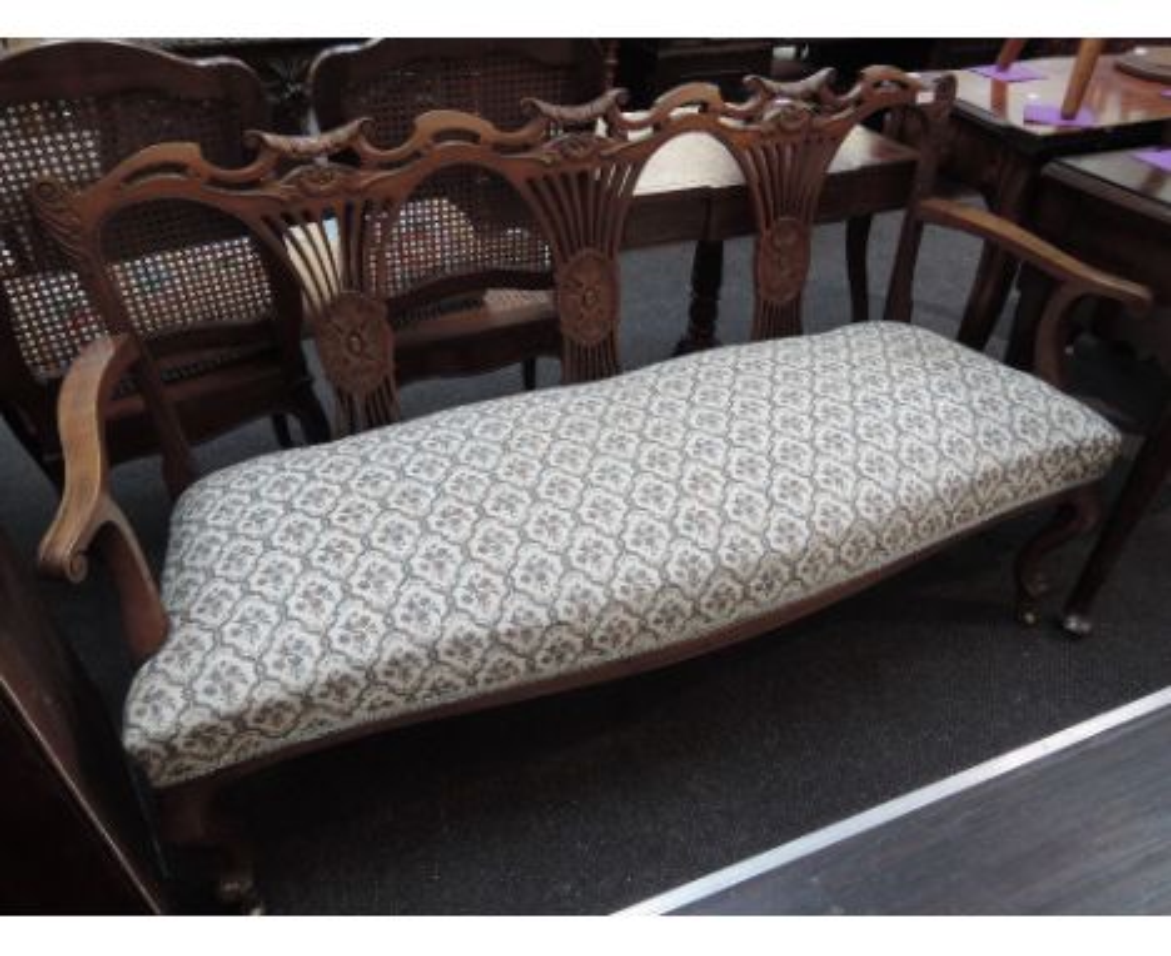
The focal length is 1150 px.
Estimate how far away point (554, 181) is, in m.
1.706
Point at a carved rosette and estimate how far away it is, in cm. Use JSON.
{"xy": [356, 344], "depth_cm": 171.0}
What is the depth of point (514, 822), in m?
1.622
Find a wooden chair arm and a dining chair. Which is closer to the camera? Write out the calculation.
Wooden chair arm: at (96, 496), depth ≈ 131.9 cm
Dining chair: at (461, 208), depth ≈ 180.6 cm
Comparison: 131.9 < 180.6
Closer: wooden chair arm
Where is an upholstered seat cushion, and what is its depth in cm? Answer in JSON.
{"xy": [576, 534], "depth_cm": 148.4}
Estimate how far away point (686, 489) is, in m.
1.550
